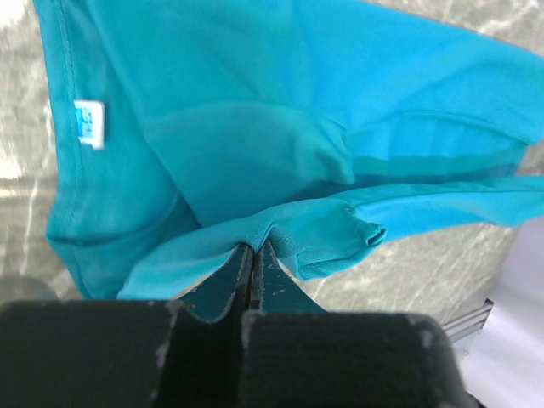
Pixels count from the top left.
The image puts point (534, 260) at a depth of 621 millimetres.
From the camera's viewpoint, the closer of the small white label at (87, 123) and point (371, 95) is the small white label at (87, 123).
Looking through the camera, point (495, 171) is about 459 millimetres away.
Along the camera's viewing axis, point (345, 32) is 257 millimetres out.
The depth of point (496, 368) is 715 millimetres.
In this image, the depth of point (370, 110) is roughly 296 millimetres.
